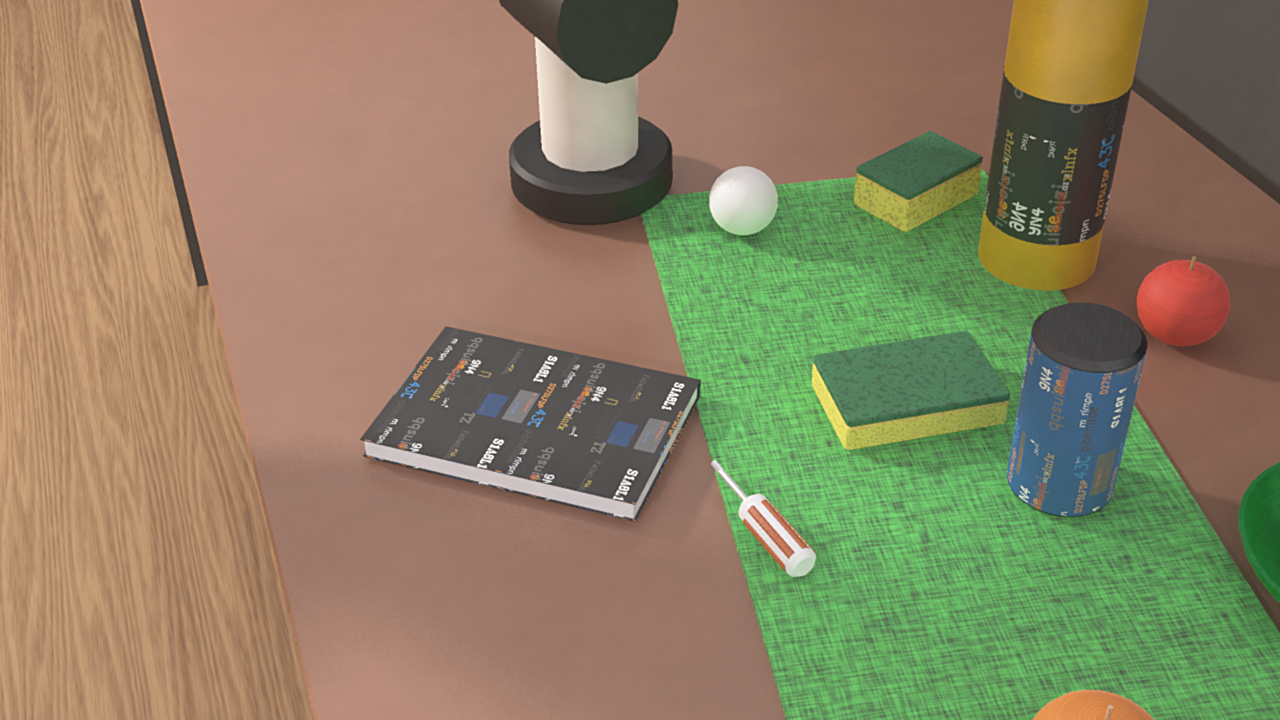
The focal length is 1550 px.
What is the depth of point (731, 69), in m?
1.44
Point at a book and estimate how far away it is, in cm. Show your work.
Location: (535, 422)
Endpoints: (400, 386), (671, 451)
Apparent span = √((671 − 400)² + (451 − 386)²) = 279 px
Actual span ≈ 19.1 cm
Distance = focal length × actual span / apparent span = 1550 × 19.1 / 279 = 106.1 cm
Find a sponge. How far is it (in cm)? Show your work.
Location: (917, 180)
Endpoints: (861, 208), (975, 153)
Apparent span = √((975 − 861)² + (208 − 153)²) = 127 px
Actual span ≈ 10.1 cm
Distance = focal length × actual span / apparent span = 1550 × 10.1 / 127 = 123.3 cm
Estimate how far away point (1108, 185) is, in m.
1.11
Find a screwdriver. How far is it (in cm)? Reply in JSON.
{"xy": [772, 530], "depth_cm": 92.4}
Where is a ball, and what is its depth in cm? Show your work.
Location: (743, 200)
Endpoints: (709, 200), (777, 200)
Apparent span = 777 − 709 = 68 px
Actual span ≈ 5.2 cm
Distance = focal length × actual span / apparent span = 1550 × 5.2 / 68 = 118.5 cm
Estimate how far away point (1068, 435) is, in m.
0.91
